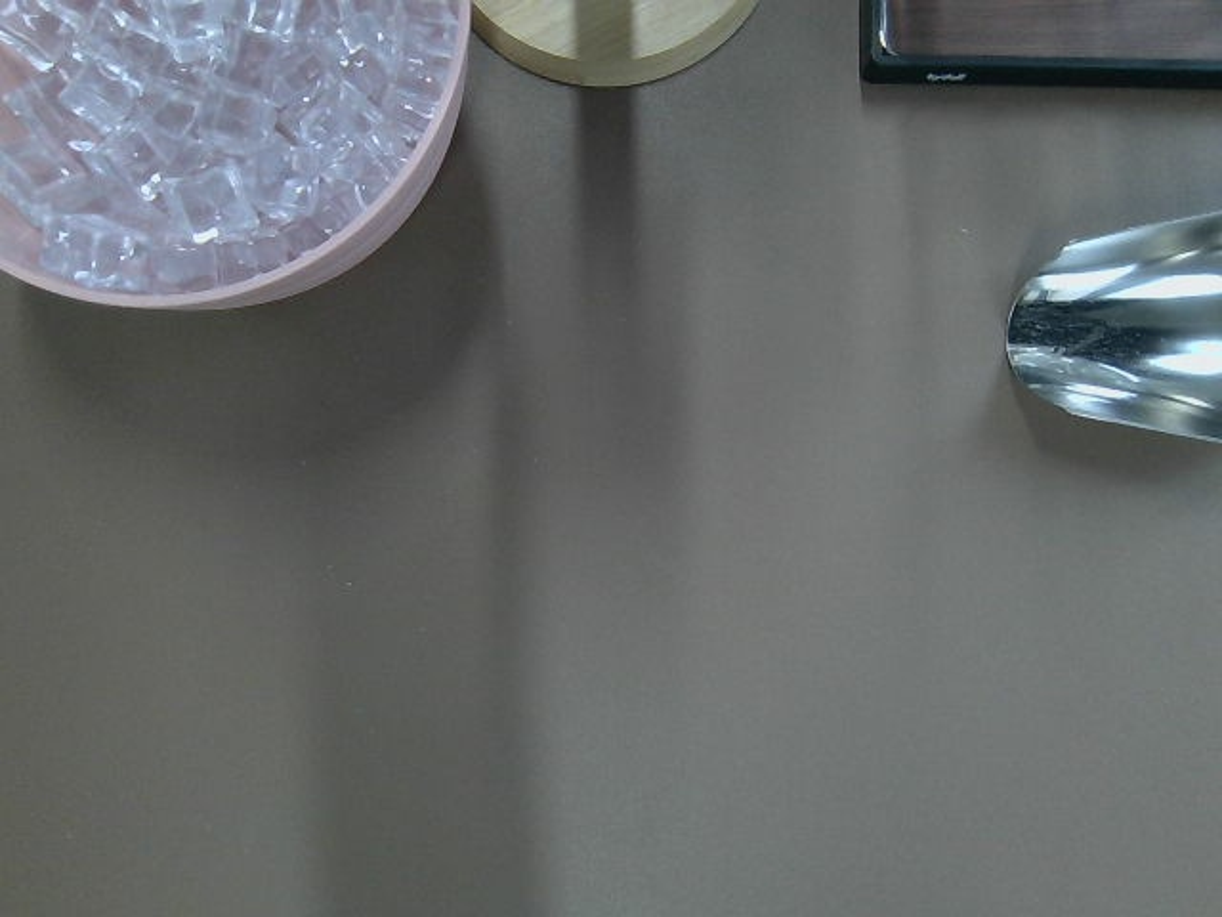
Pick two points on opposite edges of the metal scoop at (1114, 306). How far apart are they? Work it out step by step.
Actual span: about 7.6 cm
Endpoints: (1114, 234), (1114, 423)
Span in pixels = 423 - 234 = 189 px
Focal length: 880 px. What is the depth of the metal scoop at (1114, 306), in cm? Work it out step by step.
Distance from the camera = focal length * actual span / span in pixels = 880 * 7.6 / 189 = 35.4 cm
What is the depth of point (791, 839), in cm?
36.1
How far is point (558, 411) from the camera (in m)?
0.37
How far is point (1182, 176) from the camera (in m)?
0.38
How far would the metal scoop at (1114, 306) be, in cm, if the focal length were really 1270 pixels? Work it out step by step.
Distance from the camera = focal length * actual span / span in pixels = 1270 * 7.6 / 189 = 51.1 cm
